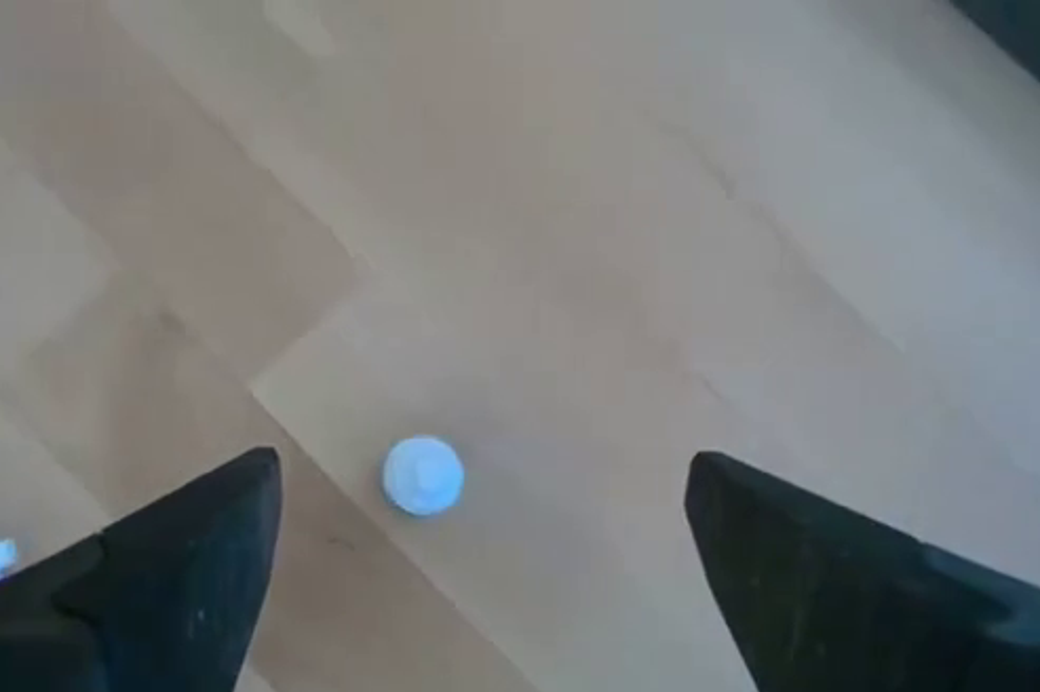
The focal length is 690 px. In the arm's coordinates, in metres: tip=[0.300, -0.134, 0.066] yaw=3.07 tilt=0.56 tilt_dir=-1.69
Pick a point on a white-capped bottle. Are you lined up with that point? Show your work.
White-capped bottle: at (422, 475)
Where the gripper would land: (452, 504)
Gap right in the image ≈ -0.008 m
Gap up in the image ≈ 0.005 m
Image right, in the arm's axes = (cos(yaw), sin(yaw)) = (cos(3.07), sin(3.07)) = (-0.997, 0.072)
Image up, in the arm's axes = (-sin(yaw), cos(yaw)) = (-0.072, -0.997)
Move = gap right · image right + gap up · image up = -0.008 · (-0.997, 0.072) + 0.005 · (-0.072, -0.997) = (0.008, -0.006) m
New position = tip + move = (0.300, -0.134) + (0.008, -0.006) = (0.308, -0.140) m
Length of the move = √(0.008² + (-0.006)²) = 0.010 m
Lined up (within 0.02 m)? 0.010 < 0.02, so yes
